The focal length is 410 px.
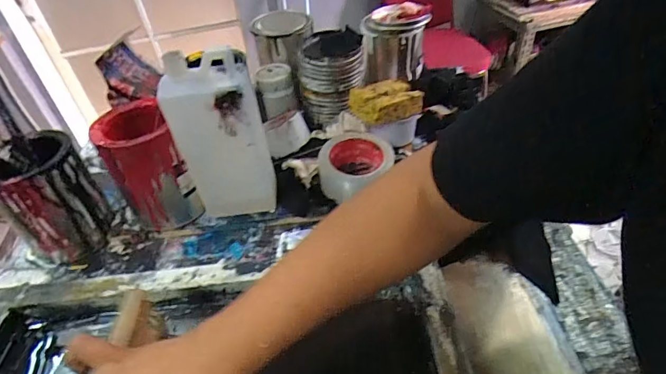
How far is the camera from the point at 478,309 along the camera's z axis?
461 millimetres

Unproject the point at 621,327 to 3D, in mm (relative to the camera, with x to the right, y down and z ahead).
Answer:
(293, 143, 418)

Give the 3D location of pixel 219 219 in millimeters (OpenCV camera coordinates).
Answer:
(-157, 45, 565)

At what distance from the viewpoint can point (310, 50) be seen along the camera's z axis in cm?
68.9

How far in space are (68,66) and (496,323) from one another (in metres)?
2.32

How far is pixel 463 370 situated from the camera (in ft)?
1.22

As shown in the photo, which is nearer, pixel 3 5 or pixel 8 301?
pixel 8 301

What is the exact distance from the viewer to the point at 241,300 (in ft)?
1.06

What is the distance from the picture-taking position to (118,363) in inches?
12.26

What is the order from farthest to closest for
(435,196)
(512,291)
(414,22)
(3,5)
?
(3,5) > (414,22) > (512,291) > (435,196)

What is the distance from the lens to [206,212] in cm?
55.9

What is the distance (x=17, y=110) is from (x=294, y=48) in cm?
173.7

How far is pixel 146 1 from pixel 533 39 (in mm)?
2158

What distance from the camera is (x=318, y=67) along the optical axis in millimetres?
626

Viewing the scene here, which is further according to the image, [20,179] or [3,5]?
[3,5]

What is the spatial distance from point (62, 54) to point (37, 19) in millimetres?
201

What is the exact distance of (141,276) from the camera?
0.48 metres

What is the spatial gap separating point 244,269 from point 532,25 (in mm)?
1863

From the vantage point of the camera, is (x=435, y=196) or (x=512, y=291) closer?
(x=435, y=196)

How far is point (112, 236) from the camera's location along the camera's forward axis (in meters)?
0.56

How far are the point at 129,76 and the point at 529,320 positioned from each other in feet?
2.02

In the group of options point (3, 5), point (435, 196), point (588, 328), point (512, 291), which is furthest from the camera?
point (3, 5)

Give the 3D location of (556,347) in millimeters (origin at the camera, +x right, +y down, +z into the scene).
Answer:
(224, 161, 412)
